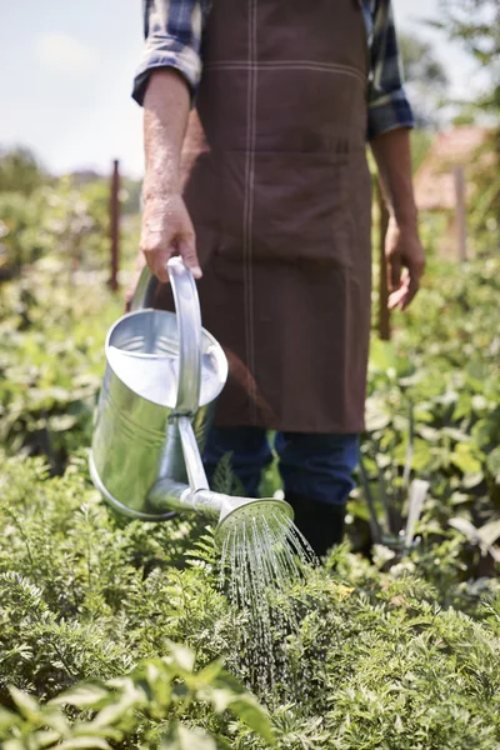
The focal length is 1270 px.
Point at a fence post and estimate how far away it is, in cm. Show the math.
Location: (383, 268)
Edge pixels: (378, 180), (385, 340)
Apparent size = sqrt((385 - 378)^2 + (340 - 180)^2) = 160 px
Actual size: about 45.2 cm
Distance = focal length * actual size / apparent size = 1270 * 45.2 / 160 = 358.8 cm
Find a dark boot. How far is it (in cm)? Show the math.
Location: (318, 521)
Edge pixels: (291, 493), (338, 543)
Apparent size = sqrt((338 - 291)^2 + (543 - 493)^2) = 69 px
Actual size: about 12.3 cm
Distance = focal length * actual size / apparent size = 1270 * 12.3 / 69 = 226.4 cm
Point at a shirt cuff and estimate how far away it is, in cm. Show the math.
Location: (166, 59)
Edge pixels: (135, 74), (199, 55)
Apparent size = sqrt((199 - 135)^2 + (74 - 55)^2) = 67 px
Actual size: about 10.9 cm
Distance = focal length * actual size / apparent size = 1270 * 10.9 / 67 = 206.6 cm
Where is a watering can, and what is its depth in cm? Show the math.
Location: (165, 413)
Edge pixels: (145, 268), (218, 543)
Apparent size = sqrt((218 - 145)^2 + (543 - 268)^2) = 285 px
Actual size: about 43.4 cm
Distance = focal length * actual size / apparent size = 1270 * 43.4 / 285 = 193.4 cm
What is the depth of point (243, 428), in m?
2.276
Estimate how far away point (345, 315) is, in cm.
223.5
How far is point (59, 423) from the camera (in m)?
3.138
